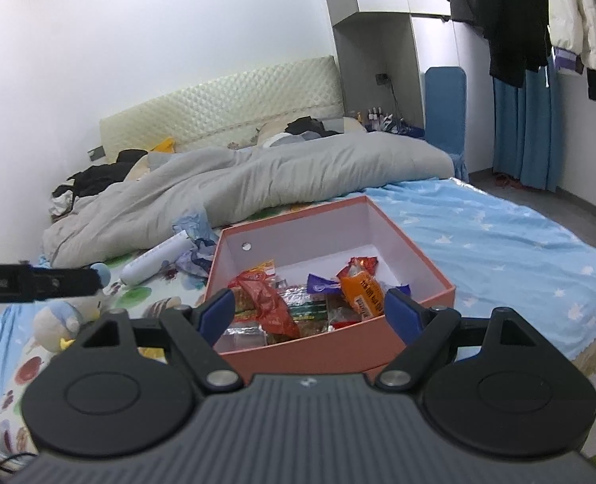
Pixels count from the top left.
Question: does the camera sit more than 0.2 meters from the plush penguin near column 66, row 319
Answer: yes

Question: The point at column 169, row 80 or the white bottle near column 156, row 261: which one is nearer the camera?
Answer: white bottle near column 156, row 261

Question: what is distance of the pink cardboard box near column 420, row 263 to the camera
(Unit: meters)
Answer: 0.38

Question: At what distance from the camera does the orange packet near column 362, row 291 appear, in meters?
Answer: 0.36

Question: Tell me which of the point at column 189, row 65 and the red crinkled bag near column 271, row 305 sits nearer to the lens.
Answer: red crinkled bag near column 271, row 305

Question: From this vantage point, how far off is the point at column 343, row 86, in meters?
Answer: 1.91

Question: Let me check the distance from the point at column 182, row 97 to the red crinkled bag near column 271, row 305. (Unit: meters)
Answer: 1.89

